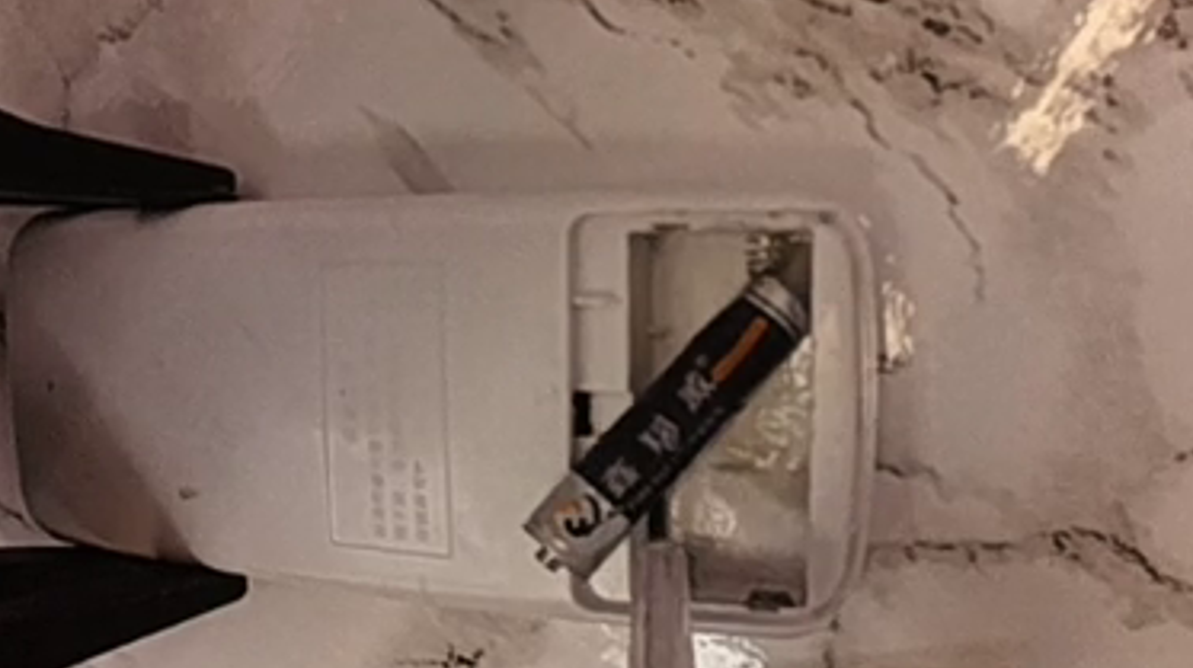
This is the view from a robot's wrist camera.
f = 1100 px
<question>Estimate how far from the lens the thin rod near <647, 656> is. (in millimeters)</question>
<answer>Approximately 108 mm</answer>
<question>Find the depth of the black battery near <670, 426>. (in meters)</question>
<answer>Approximately 0.124 m</answer>
